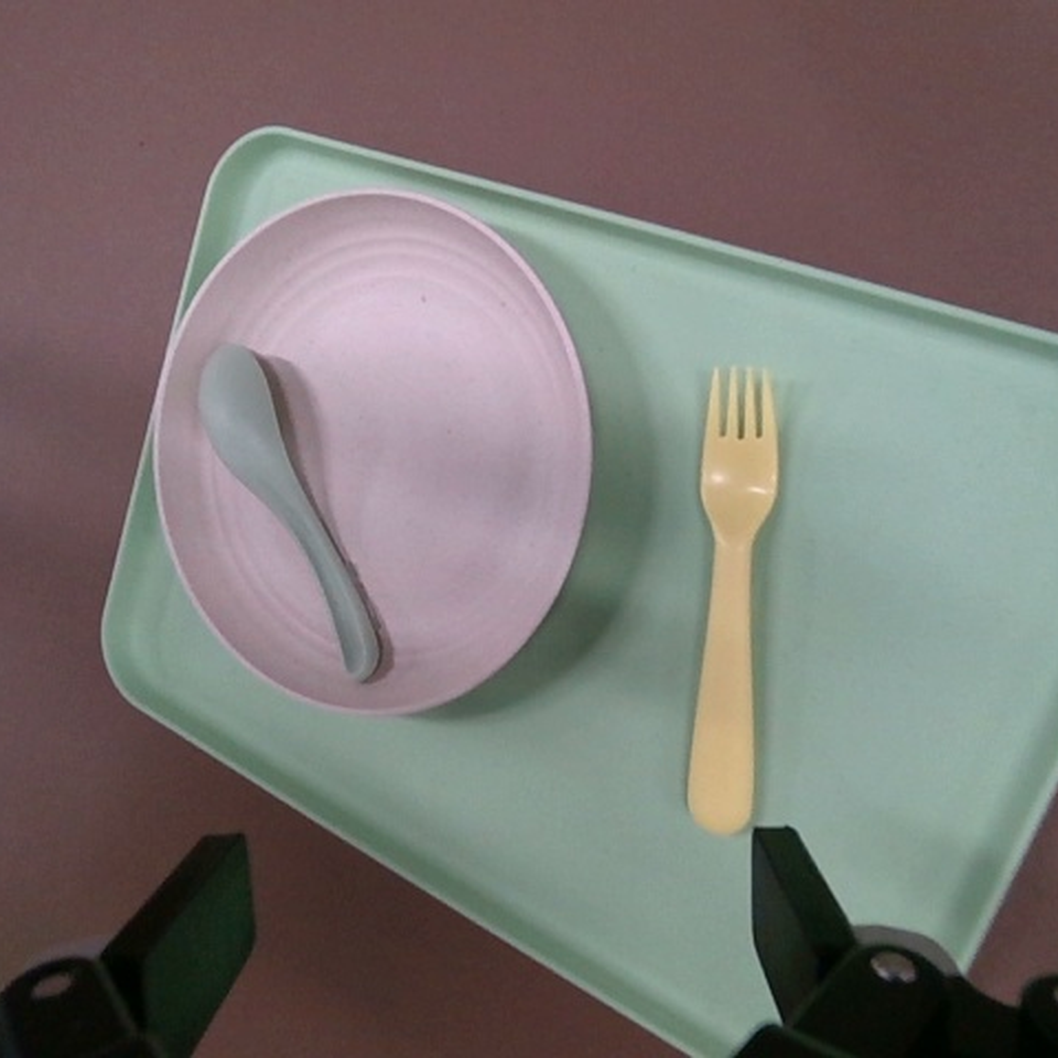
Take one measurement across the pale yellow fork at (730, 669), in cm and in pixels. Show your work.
True size ≈ 15.7 cm
Edge pixels: (724, 832), (743, 376)
Size in pixels = √((743 − 724)² + (832 − 376)²) = 456 px
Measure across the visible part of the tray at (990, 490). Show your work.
True size ≈ 26.9 cm
Edge pixels: (535, 955), (728, 247)
Size in pixels = √((728 − 535)² + (955 − 247)²) = 734 px
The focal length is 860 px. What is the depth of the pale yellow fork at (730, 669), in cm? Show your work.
Depth = focal length × true size / size in pixels = 860 × 15.7 / 456 = 29.6 cm
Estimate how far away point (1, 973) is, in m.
0.462
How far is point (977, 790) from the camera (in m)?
0.267
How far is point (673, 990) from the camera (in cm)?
30.9
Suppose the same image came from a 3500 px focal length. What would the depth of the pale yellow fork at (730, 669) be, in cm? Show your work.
Depth = focal length × true size / size in pixels = 3500 × 15.7 / 456 = 120.5 cm
